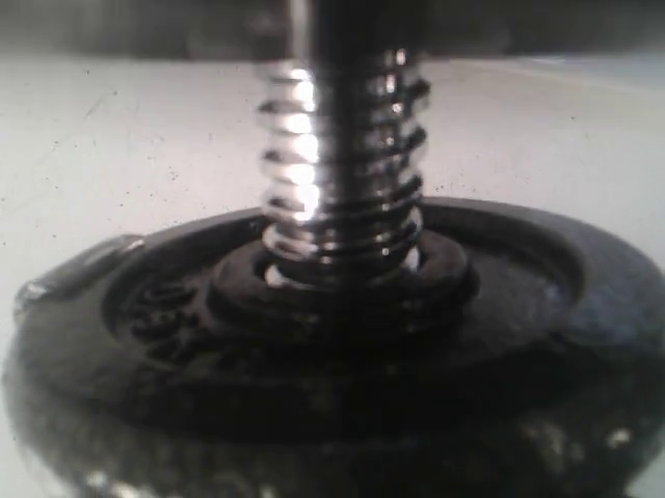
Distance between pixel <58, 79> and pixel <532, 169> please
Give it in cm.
23.2 cm

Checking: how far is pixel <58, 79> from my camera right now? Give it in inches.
10.2 in

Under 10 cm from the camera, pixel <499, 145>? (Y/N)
N

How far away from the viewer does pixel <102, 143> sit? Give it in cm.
24.7 cm

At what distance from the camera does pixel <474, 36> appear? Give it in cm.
23.7 cm

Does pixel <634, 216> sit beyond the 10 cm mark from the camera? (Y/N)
Y

